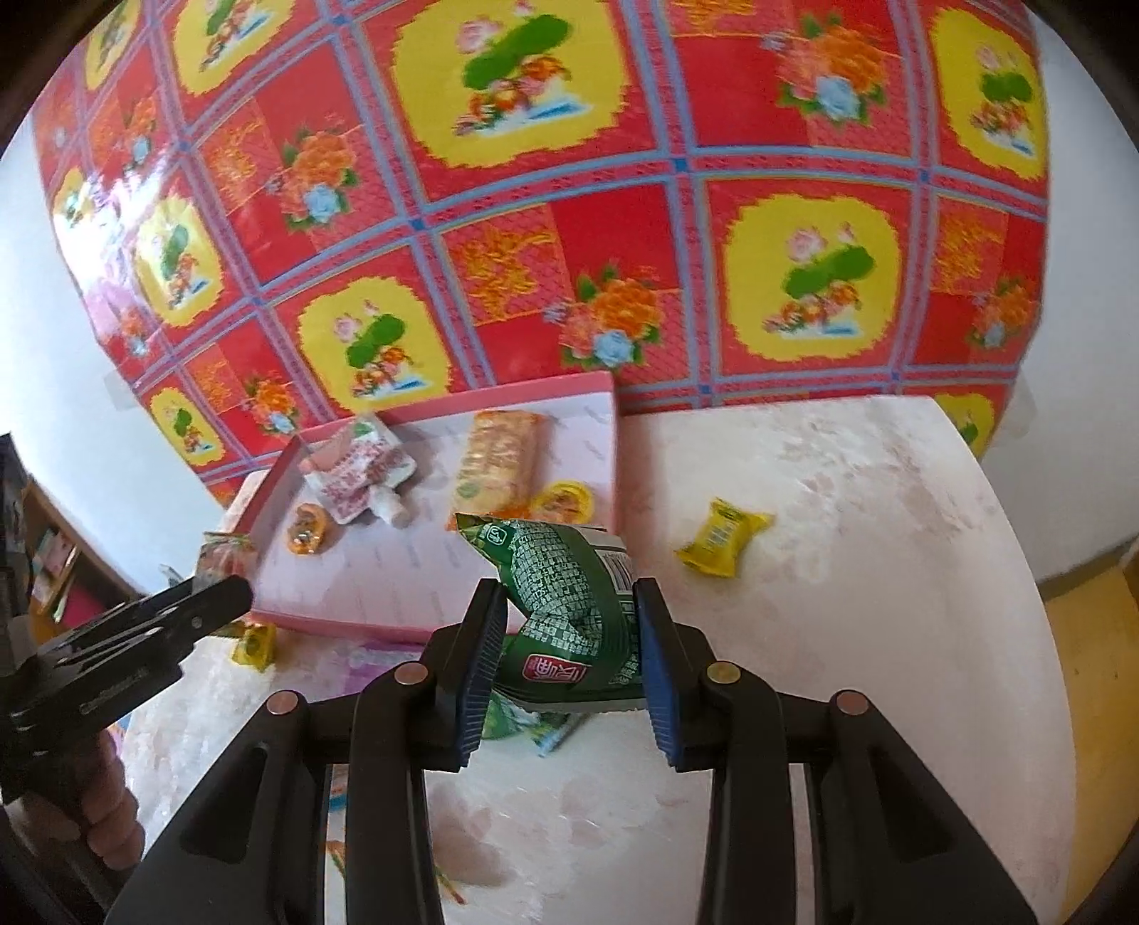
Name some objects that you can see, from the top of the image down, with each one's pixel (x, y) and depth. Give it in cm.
- packaged bread: [494, 477]; 23.5 cm
- yellow wrapped candy: [727, 529]; 18.6 cm
- orange wrapped candy: [306, 534]; 25.3 cm
- pink box: [371, 578]; 23.3 cm
- yellow wrapped candy: [255, 648]; 19.5 cm

